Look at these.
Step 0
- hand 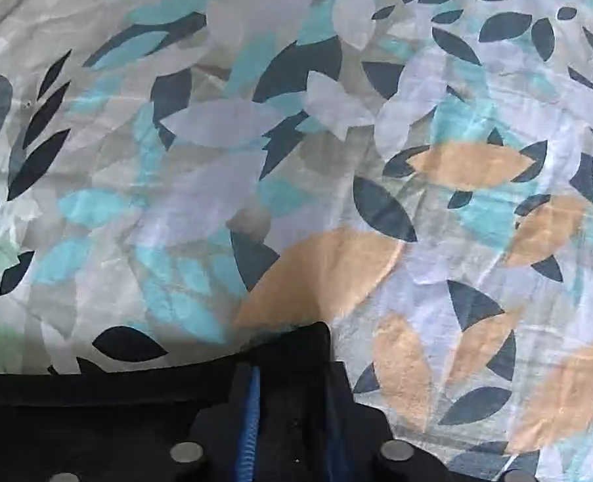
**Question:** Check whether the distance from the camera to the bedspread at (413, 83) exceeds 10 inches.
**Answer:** no

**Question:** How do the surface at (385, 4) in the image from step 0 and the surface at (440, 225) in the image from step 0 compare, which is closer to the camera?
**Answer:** the surface at (440, 225) in the image from step 0

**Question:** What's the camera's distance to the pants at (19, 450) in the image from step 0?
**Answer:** around 5.2 inches

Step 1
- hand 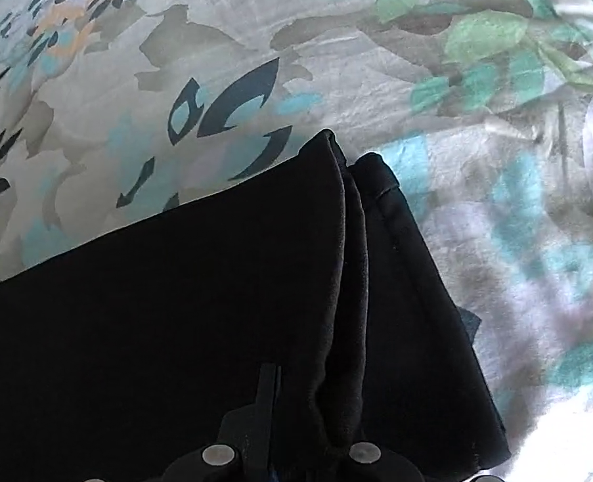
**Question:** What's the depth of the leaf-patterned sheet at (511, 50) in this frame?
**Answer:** around 7.2 inches

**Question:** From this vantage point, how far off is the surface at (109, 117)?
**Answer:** around 9.3 inches

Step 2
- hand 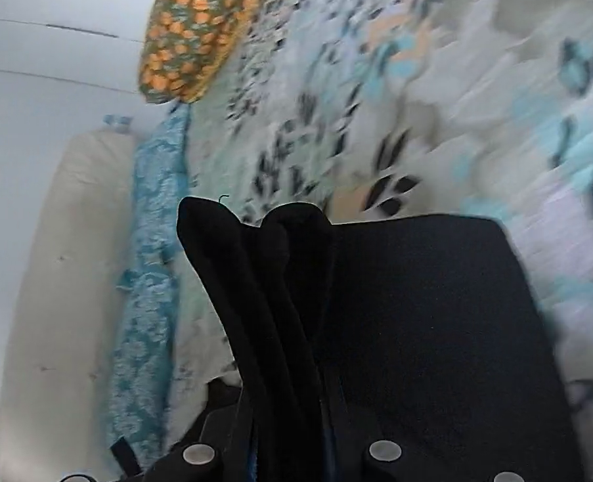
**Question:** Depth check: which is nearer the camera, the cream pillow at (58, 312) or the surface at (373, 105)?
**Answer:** the surface at (373, 105)

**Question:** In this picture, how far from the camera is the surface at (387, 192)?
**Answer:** around 13.5 inches

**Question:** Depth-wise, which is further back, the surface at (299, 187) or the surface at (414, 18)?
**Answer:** the surface at (299, 187)

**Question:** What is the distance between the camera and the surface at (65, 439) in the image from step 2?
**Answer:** around 40.9 inches

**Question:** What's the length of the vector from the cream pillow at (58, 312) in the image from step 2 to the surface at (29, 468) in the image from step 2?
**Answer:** around 22.4 inches

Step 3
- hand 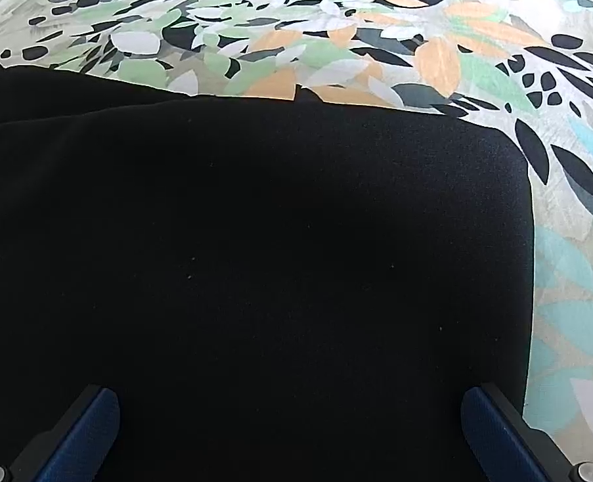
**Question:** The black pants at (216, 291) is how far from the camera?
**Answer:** around 4.8 inches

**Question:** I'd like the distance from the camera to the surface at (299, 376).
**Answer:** around 4.3 inches

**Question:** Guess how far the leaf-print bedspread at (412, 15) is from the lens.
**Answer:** around 8.9 inches

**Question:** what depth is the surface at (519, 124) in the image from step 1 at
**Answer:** around 6.6 inches

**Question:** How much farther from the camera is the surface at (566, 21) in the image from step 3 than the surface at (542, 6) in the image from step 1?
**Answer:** 1.7 inches

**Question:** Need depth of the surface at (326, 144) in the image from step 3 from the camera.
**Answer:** around 5.4 inches

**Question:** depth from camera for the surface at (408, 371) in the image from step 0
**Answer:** around 4.8 inches

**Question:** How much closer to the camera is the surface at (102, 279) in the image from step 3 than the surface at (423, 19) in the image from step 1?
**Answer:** 3.0 inches

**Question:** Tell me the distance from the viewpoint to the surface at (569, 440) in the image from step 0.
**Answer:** around 4.1 inches

